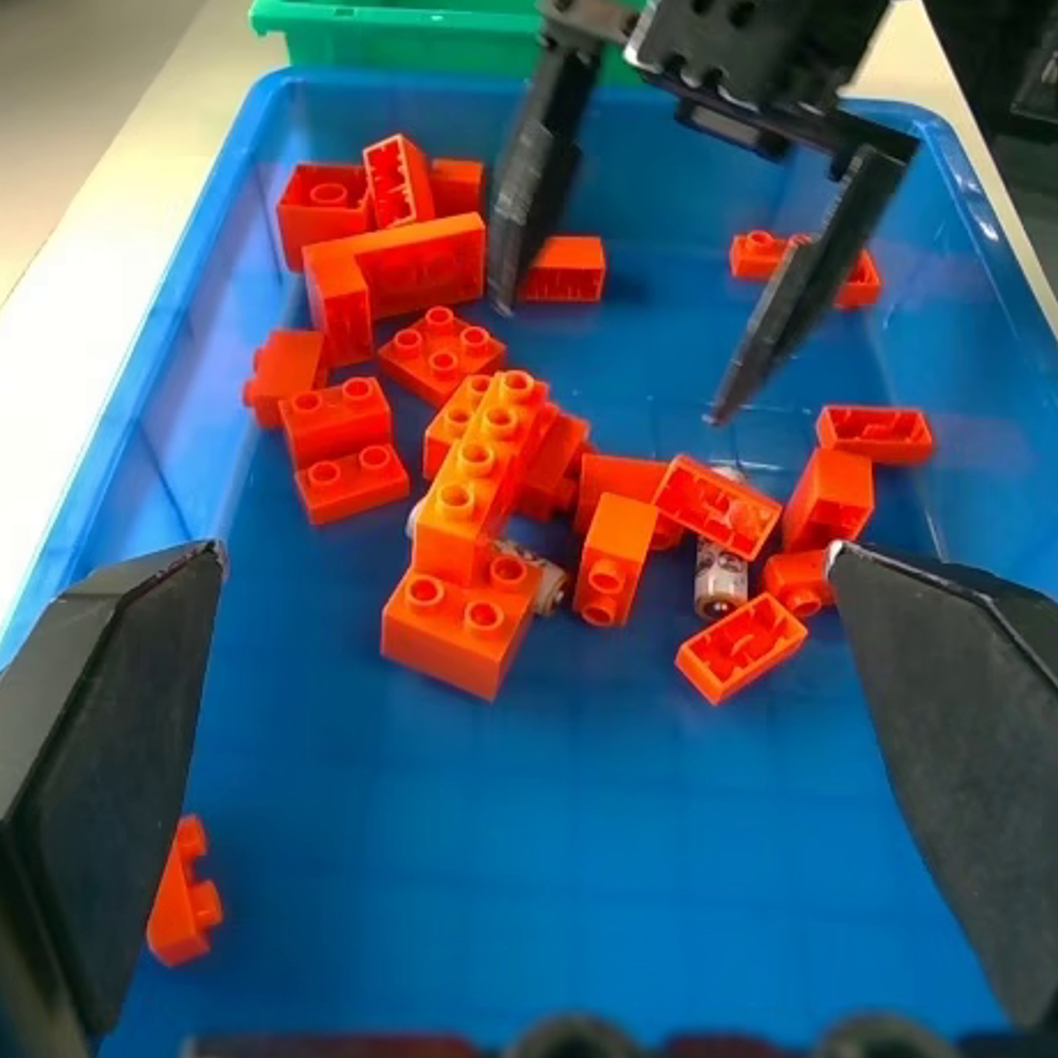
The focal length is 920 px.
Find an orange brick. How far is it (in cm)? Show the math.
Position in the image: (624, 523)
Edges: (593, 624), (630, 500)
Size in the image = √((630 − 593)² + (624 − 500)²) = 129 px
Actual size ≈ 3.3 cm
Depth = focal length × actual size / size in the image = 920 × 3.3 / 129 = 23.5 cm
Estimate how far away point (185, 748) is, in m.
0.089
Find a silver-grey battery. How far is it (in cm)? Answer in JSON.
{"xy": [721, 576], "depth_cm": 23.1}
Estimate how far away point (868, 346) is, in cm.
30.2
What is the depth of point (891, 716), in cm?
8.9
